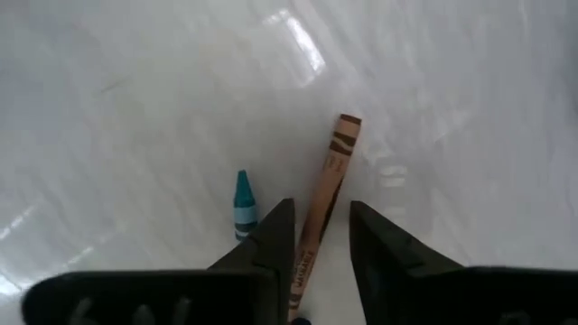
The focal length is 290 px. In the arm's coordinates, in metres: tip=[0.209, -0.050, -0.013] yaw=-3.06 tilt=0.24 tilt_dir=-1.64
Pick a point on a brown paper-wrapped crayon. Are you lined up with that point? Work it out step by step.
Brown paper-wrapped crayon: at (328, 191)
Spot straight below the gripper: (322, 214)
Offset right in the image: about 0.000 m
Offset up in the image: about 0.012 m
Image right, in the arm's axes = (cos(yaw), sin(yaw)) = (cos(-3.06), sin(-3.06)) = (-0.997, -0.082)
Image up, in the arm's axes = (-sin(yaw), cos(yaw)) = (0.082, -0.997)
Move = offset right * image right + offset up * image up = 0.000 * (-0.997, -0.082) + 0.012 * (0.082, -0.997) = (0.001, -0.012) m
Target = tip + move = (0.209, -0.050) + (0.001, -0.012) = (0.210, -0.062) m
Length of the move = sqrt(0.001^2 + (-0.012)^2) = 0.012 m
Lined up (within 0.02 m)? 0.012 < 0.02, so yes
